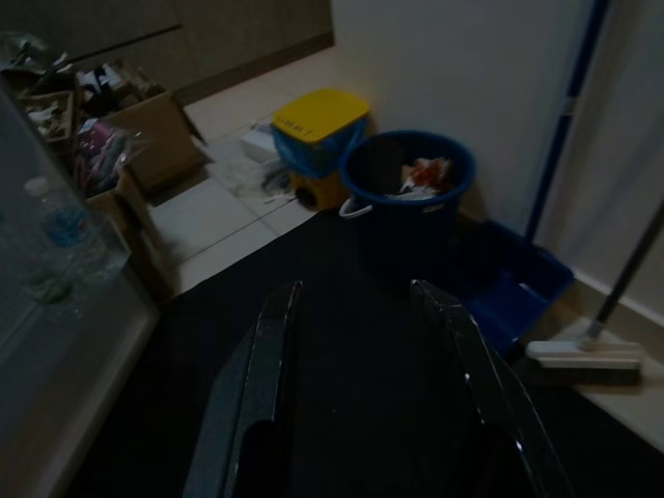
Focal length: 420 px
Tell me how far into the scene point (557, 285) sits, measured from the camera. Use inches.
35.3 inches
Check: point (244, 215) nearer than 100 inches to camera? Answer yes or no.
yes
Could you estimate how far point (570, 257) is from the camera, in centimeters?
87.4 centimeters
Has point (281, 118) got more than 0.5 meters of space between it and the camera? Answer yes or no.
yes
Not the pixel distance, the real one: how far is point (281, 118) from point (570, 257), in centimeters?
79.3 centimeters
